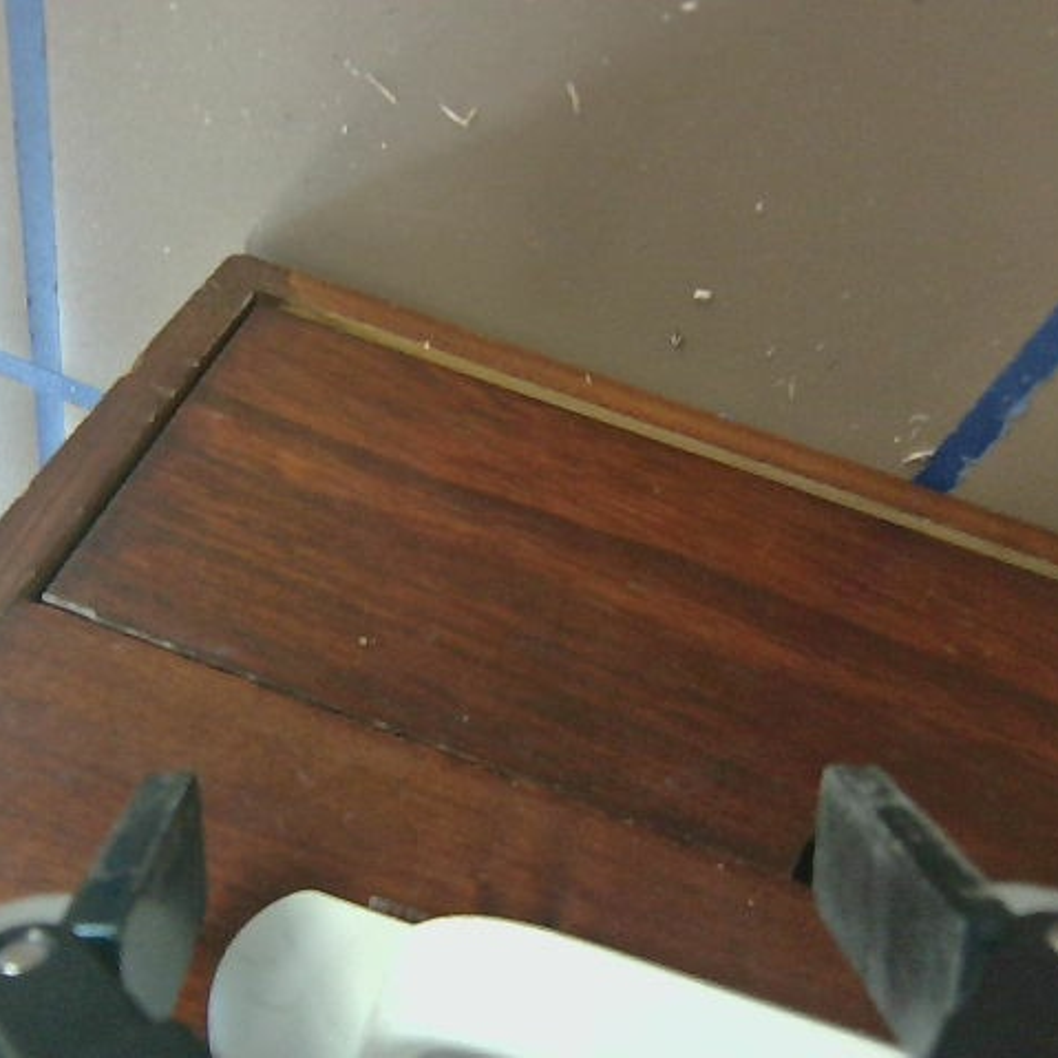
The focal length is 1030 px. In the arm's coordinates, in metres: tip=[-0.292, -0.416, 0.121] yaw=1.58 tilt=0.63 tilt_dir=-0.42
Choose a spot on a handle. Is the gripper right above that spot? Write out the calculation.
Handle: at (440, 979)
Where the gripper would land: (640, 333)
Gap right in the image ≈ -0.004 m
Gap up in the image ≈ -0.018 m
Image right, in the arm's axes = (cos(yaw), sin(yaw)) = (cos(1.58), sin(1.58)) = (-0.009, 1.000)
Image up, in the arm's axes = (-sin(yaw), cos(yaw)) = (-1.000, -0.009)
Move = gap right × image right + gap up × image up = -0.004 × (-0.009, 1.000) + (-0.018) × (-1.000, -0.009) = (0.018, -0.004) m
New position = tip + move = (-0.292, -0.416) + (0.018, -0.004) = (-0.274, -0.420) m
Length of the move = √(0.018² + (-0.004)²) = 0.018 m
Lined up (within 0.02 m)? 0.018 < 0.02, so yes
